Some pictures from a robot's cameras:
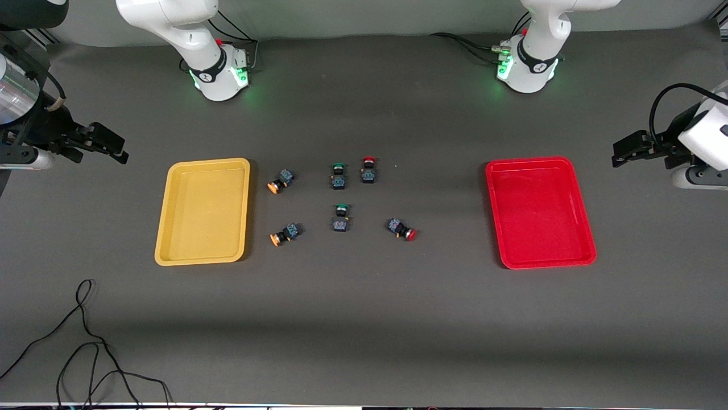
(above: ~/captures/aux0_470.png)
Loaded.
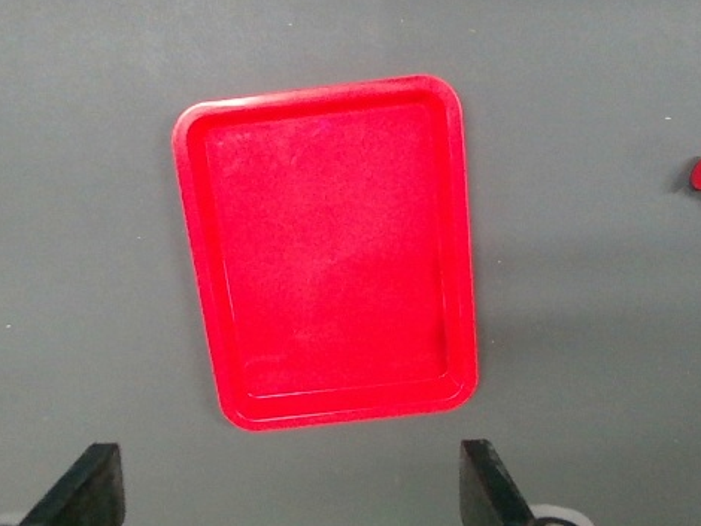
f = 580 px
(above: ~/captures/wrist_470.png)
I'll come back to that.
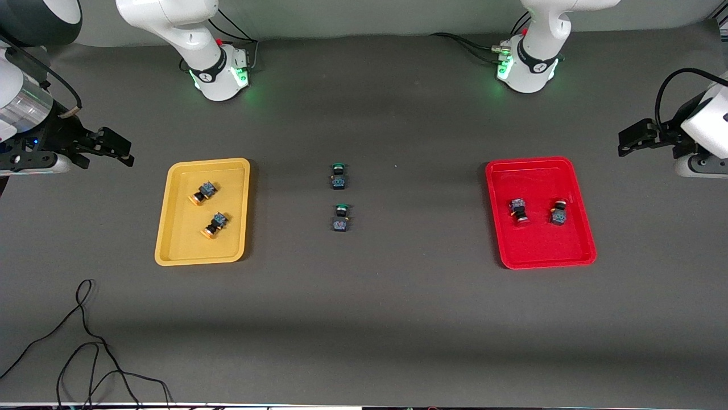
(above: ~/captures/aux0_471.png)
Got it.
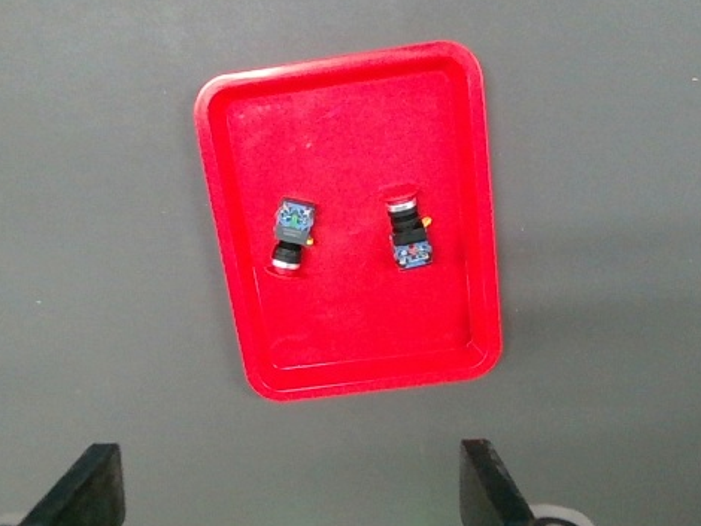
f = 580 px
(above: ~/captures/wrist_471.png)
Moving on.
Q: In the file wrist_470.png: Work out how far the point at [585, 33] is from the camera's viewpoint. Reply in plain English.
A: The point at [585, 33] lies at roughly 54.0 cm from the camera.
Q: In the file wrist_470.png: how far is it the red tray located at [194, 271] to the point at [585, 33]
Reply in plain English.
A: distance from the red tray located at [194, 271] to the point at [585, 33] is roughly 43.0 cm
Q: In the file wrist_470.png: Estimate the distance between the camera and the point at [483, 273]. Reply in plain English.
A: The depth of the point at [483, 273] is 59.4 cm.
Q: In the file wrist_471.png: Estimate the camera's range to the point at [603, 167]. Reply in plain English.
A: The range from the camera to the point at [603, 167] is 57.3 cm.
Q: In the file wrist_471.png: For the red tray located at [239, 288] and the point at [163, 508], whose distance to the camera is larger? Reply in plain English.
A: Between the red tray located at [239, 288] and the point at [163, 508], the one lying at greater depth is the point at [163, 508].
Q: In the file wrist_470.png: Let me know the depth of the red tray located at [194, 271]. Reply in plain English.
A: The depth at the red tray located at [194, 271] is 55.5 cm.
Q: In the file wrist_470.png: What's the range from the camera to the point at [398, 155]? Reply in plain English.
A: From the look of it, the point at [398, 155] is 55.9 cm from the camera.
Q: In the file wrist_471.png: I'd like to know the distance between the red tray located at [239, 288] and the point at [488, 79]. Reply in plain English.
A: Taking depth into account, the red tray located at [239, 288] and the point at [488, 79] are 31.4 cm apart.
